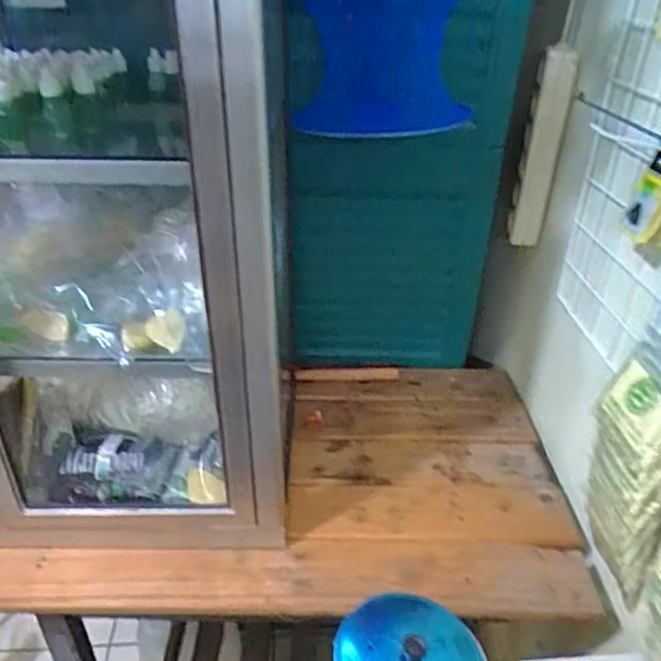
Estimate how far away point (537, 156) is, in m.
0.794
